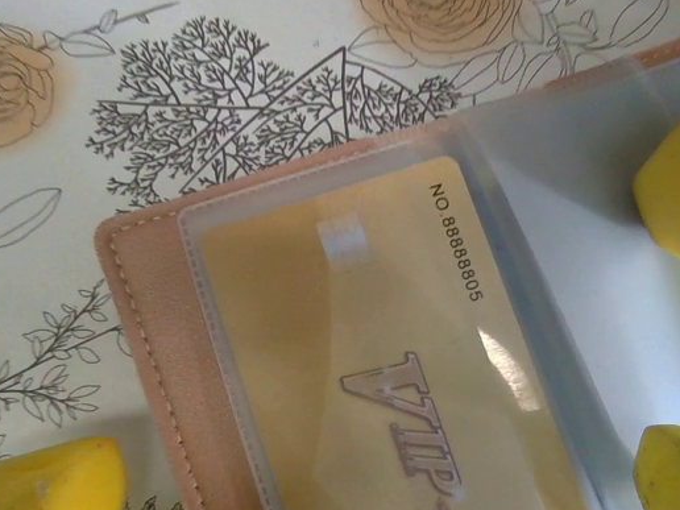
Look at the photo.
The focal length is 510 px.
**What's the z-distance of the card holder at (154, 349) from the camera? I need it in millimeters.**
Roughly 100 mm

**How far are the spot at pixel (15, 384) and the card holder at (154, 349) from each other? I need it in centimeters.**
Roughly 4 cm

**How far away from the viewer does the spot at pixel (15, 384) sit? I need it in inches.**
Roughly 4 in

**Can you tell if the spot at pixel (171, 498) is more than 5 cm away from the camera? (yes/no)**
Yes

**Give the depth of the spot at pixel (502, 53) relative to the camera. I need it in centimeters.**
Roughly 12 cm

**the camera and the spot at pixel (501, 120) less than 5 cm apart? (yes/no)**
No

